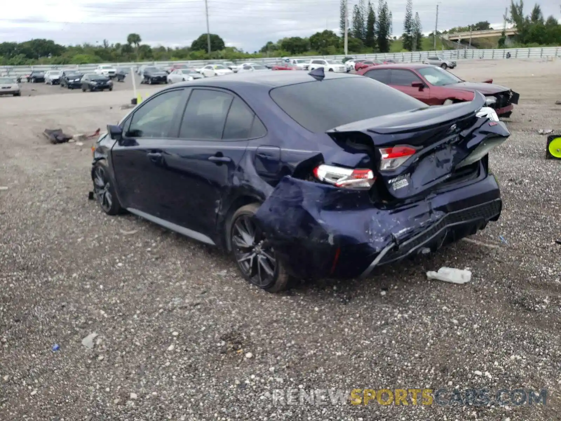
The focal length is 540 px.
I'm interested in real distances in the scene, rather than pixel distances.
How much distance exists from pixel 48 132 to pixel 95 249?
358 inches

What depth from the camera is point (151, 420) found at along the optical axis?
285 centimetres

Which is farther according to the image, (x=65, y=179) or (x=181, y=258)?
(x=65, y=179)

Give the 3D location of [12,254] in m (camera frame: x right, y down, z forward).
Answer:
(-2.63, 0.43, 5.28)

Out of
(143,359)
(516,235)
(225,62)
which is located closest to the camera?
(143,359)

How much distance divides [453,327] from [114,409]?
7.00 ft

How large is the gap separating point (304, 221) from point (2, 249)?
3503 millimetres

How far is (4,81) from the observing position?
36219 mm

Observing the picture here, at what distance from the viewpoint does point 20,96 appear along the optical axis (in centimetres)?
3572

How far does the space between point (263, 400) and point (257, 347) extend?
0.53 meters

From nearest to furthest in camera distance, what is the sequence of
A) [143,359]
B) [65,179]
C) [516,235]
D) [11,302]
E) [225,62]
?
1. [143,359]
2. [11,302]
3. [516,235]
4. [65,179]
5. [225,62]

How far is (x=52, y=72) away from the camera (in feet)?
164

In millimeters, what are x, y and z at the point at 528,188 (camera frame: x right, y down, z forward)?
(2995, -265, 6508)

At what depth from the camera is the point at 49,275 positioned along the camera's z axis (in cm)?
474

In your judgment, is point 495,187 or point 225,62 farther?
point 225,62

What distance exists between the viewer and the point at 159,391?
3080 millimetres

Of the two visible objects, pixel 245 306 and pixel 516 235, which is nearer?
pixel 245 306

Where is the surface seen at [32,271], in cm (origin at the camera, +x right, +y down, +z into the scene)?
(-224, 55, 487)

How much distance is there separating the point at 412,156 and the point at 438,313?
108 centimetres

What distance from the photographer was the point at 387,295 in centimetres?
397

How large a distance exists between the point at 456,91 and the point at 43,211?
9023mm

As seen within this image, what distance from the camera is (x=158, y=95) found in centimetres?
531

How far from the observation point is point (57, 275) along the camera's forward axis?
187 inches
